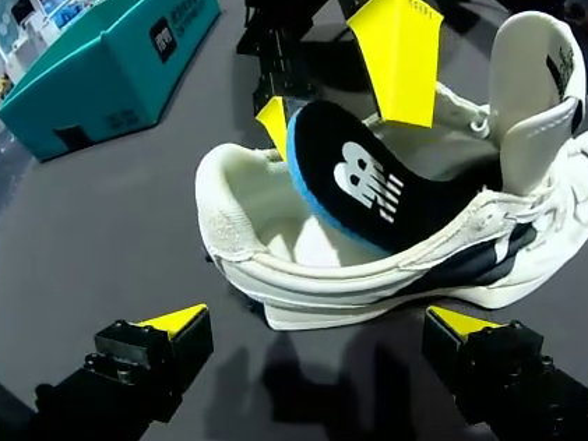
Question: Calculate the distance from point [186, 39] to point [131, 339].
A) 46.0 centimeters B) 67.9 centimeters
Answer: A

Question: Pick the nearer of point [550, 214] and point [131, 339].
A) point [131, 339] B) point [550, 214]
Answer: A

Question: Guess how far point [186, 39] is from the lens.
A) 58.7 centimeters B) 38.1 centimeters
Answer: B

Question: Tell me the distance from the viewpoint to point [453, 249].
A) 16.8 centimeters B) 10.4 centimeters C) 43.9 centimeters D) 27.2 centimeters
Answer: B

Question: How far is point [442, 405] from point [224, 369]?
A) 9.4 centimeters B) 15.2 centimeters C) 24.3 centimeters D) 5.9 centimeters
Answer: B

Question: Are the camera and point [224, 369] separated by more than 13 centimeters?
A) No B) Yes
Answer: B

Question: Looking at this photo, what's the depth of point [442, 405]?
A) 27.0 centimeters B) 8.1 centimeters C) 14.8 centimeters D) 49.3 centimeters
Answer: C

